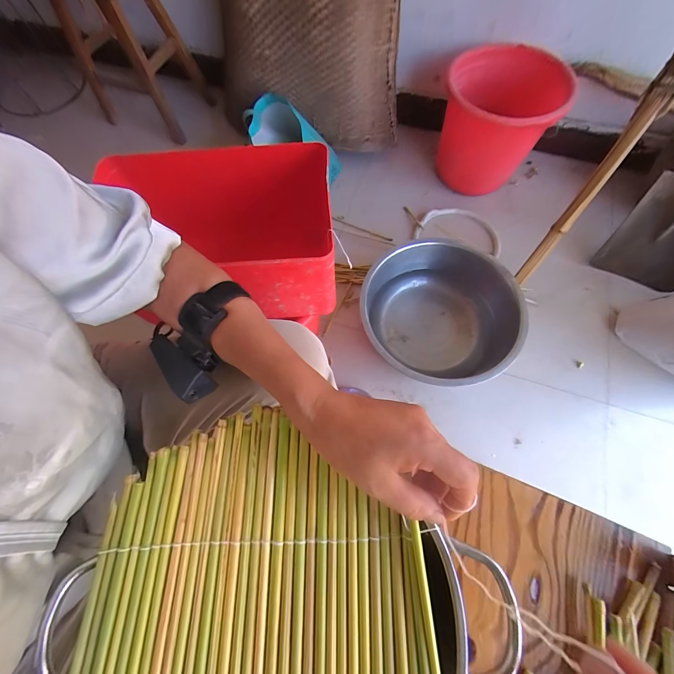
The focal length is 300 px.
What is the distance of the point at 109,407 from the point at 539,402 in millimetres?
891

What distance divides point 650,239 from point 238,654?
1300mm

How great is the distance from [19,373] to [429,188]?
109.6 cm

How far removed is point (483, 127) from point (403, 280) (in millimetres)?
424

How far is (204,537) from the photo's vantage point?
238 mm

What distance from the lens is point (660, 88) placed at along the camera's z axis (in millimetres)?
531

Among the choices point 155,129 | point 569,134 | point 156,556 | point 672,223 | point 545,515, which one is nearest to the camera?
point 156,556

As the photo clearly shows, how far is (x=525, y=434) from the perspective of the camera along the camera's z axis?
77.4 centimetres

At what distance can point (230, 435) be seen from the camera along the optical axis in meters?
0.263

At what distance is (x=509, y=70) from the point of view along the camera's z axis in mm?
883

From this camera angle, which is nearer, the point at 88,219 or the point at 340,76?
the point at 88,219

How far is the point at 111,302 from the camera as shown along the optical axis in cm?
25.5

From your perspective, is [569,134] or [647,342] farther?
[569,134]

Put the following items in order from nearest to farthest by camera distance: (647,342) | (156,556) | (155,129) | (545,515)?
(156,556)
(545,515)
(647,342)
(155,129)

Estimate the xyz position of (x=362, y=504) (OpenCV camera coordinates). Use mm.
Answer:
(21, 138, 247)

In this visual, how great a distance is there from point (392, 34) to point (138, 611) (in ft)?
4.158

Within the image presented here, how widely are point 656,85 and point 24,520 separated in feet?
3.308

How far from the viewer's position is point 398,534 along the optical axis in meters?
0.237

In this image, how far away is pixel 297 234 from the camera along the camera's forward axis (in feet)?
1.891

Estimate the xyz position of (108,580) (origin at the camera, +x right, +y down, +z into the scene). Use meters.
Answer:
(-0.173, 0.185, 0.229)

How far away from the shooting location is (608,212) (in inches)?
46.79

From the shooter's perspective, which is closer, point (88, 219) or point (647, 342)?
point (88, 219)

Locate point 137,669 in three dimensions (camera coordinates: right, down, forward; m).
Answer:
(-0.141, 0.235, 0.213)
